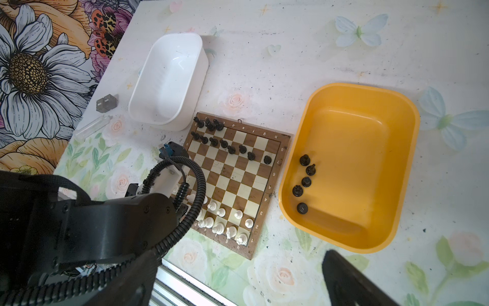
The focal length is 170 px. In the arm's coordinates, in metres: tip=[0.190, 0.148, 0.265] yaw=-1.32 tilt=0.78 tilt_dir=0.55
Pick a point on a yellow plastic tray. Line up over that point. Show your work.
Yellow plastic tray: pixel (357, 148)
Where the gripper would land: (276, 225)
Error right in the image ≈ 0.161 m
Error up in the image ≈ 0.131 m
Image right, in the arm's axes = (cos(yaw), sin(yaw)) = (cos(-1.32), sin(-1.32)) = (0.248, -0.969)
Image up, in the arm's axes = (-sin(yaw), cos(yaw)) = (0.969, 0.248)
Move = error right × image right + error up × image up = 0.161 × (0.248, -0.969) + 0.131 × (0.969, 0.248) = (0.167, -0.124) m
New position = tip + move = (0.190, 0.148) + (0.167, -0.124) = (0.357, 0.024) m
Length of the move = √(0.167² + (-0.124)²) = 0.208 m
Lined up to begin with (within 0.02 m)? 0.208 ≥ 0.02, so no
